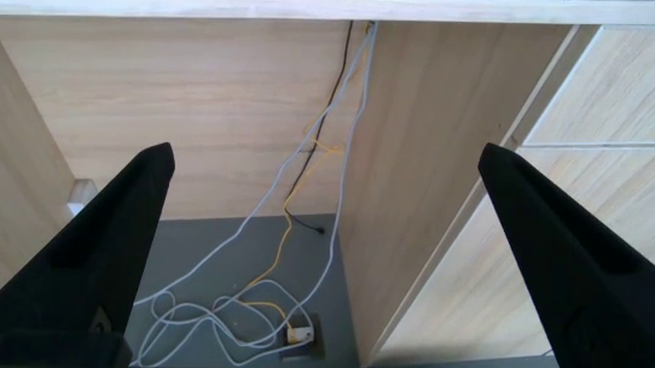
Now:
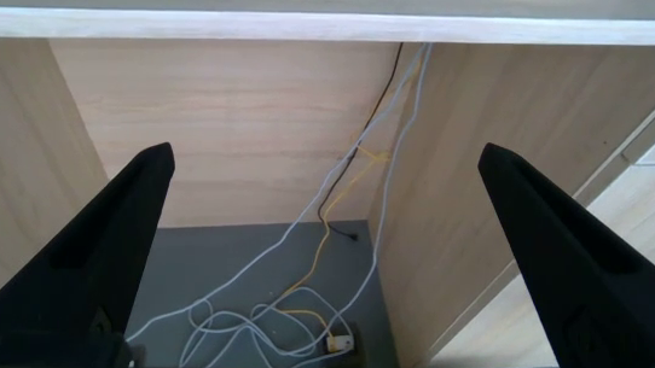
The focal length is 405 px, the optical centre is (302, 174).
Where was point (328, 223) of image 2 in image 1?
[291, 217]
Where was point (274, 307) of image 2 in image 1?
[237, 299]
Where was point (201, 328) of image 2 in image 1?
[162, 320]
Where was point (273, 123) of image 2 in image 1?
[230, 115]
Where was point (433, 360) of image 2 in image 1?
[382, 351]
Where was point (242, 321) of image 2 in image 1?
[203, 313]
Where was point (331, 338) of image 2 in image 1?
[291, 329]
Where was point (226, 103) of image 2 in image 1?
[180, 94]
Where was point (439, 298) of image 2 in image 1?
[385, 289]
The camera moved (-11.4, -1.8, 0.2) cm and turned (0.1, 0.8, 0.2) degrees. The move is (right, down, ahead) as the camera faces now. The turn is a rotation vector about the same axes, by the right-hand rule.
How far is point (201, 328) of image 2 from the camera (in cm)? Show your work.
Match in image 1: (162, 320)
Lens distortion: small
With the camera's turn undone = (162, 320) rotated by (-0.1, -0.8, -0.2) degrees = (156, 322)
Disparity in x = 156 - 201 = -45 px
Pixels from centre = 156 - 302 = -146 px
Depth = (focal length · move right - pixels from centre · move ahead) / disparity = (405 · (-11.4) - (-146) · 0.2) / (-45) = (-4617 - (-29.2)) / (-45) = -4587.8 / (-45) = 102.0 cm
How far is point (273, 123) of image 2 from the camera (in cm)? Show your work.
Match in image 1: (230, 115)
Lens distortion: small
With the camera's turn undone = (230, 115) rotated by (-0.1, -0.8, -0.2) degrees = (224, 116)
Disparity in x = 224 - 273 = -49 px
Pixels from centre = 224 - 302 = -78 px
Depth = (focal length · move right - pixels from centre · move ahead) / disparity = (405 · (-11.4) - (-78) · 0.2) / (-49) = (-4617 - (-15.6)) / (-49) = -4601.4 / (-49) = 93.9 cm
